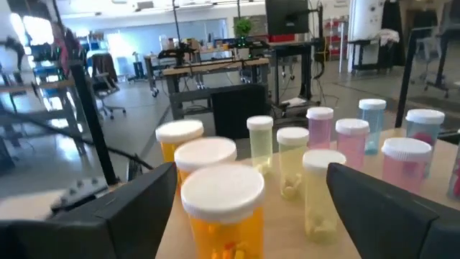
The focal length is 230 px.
The gap from the gripper tips to the yellow-green bottles located at 321,191 is around 7.4 cm.
Distance from the claw tips to the pink bottles located at 405,165 is estimated at 12.0 cm.
